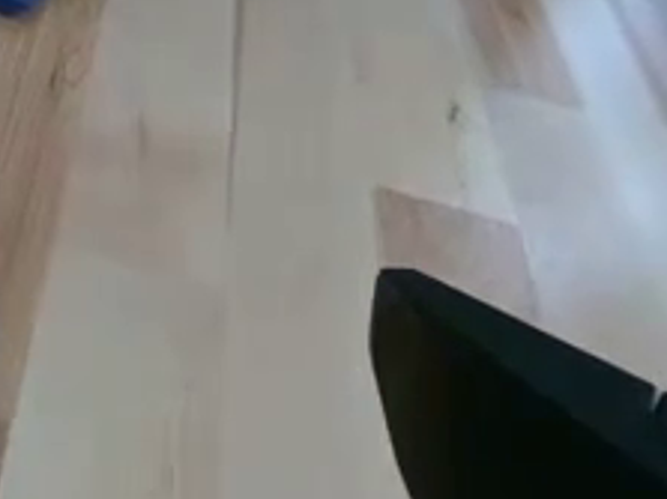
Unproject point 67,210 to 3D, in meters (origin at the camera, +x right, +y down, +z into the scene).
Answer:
(-0.066, -0.009, 0.235)

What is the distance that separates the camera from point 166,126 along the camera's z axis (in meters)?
0.273

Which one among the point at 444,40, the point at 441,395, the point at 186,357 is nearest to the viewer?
the point at 441,395

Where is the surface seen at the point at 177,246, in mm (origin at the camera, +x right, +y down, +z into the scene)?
(-39, -1, 243)

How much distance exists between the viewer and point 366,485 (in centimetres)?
22.0

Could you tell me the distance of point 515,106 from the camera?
36.0 cm

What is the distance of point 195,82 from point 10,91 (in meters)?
0.061

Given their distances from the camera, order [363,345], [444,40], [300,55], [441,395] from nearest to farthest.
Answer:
[441,395]
[363,345]
[300,55]
[444,40]

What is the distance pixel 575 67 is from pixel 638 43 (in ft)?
0.171

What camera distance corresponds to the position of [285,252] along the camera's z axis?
0.850ft

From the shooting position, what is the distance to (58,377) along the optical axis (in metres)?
0.202

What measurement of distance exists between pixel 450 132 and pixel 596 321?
2.98 inches

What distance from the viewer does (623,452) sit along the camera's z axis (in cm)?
7.2

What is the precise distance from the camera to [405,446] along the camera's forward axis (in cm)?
10.4

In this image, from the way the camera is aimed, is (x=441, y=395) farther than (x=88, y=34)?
No

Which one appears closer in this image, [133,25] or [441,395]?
[441,395]

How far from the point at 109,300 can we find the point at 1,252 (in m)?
0.028

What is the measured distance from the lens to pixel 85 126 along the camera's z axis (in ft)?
0.849

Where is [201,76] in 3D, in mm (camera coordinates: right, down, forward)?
(-41, -53, 296)

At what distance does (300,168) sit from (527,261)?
70mm

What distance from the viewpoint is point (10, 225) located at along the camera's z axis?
0.732 ft
